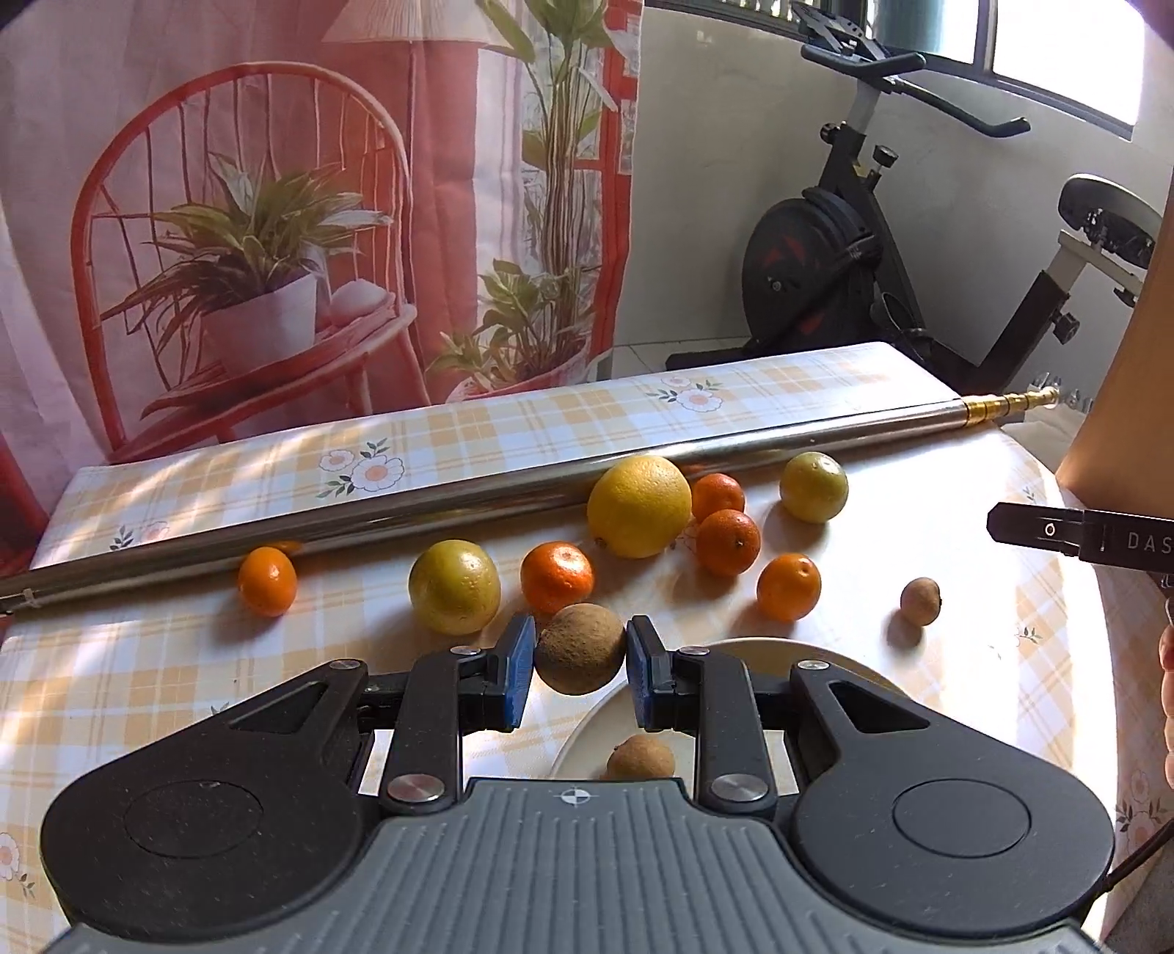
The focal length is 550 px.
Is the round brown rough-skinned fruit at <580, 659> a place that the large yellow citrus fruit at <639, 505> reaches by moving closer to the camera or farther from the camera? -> Closer.
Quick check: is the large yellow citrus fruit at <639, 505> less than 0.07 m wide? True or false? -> True.
